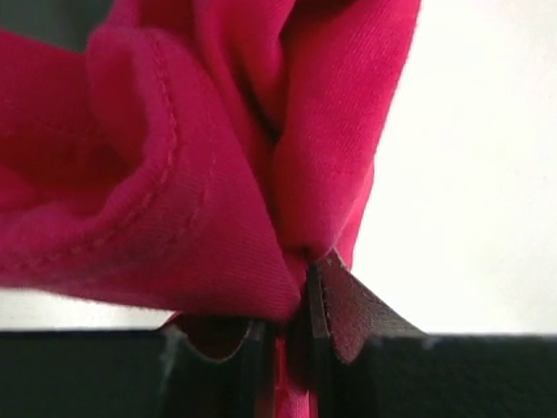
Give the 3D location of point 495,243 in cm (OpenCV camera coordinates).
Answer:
(19.9, 3.2, 46.4)

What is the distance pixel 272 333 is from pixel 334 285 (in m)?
0.014

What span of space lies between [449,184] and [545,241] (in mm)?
160

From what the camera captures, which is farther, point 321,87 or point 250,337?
point 321,87

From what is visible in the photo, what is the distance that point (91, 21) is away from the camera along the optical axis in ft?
0.745

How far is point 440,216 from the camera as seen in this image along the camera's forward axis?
418 millimetres

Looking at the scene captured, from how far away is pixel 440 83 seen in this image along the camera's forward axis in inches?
13.55

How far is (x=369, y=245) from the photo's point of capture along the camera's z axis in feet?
1.336

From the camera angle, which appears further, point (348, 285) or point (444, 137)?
point (444, 137)

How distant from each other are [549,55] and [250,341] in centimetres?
37.7

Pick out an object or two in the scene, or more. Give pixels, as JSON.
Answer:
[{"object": "crimson-pink t-shirt", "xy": [205, 117]}]

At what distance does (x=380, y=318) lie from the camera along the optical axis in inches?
3.24

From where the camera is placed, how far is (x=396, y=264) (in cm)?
43.1

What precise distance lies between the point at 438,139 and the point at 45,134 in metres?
0.316

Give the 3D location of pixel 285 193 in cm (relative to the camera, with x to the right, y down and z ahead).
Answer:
(0.2, -0.3, 10.5)

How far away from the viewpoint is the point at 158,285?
0.278 ft

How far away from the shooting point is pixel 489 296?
507mm

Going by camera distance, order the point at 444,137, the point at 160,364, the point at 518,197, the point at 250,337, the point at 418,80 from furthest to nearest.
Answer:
1. the point at 518,197
2. the point at 444,137
3. the point at 418,80
4. the point at 250,337
5. the point at 160,364
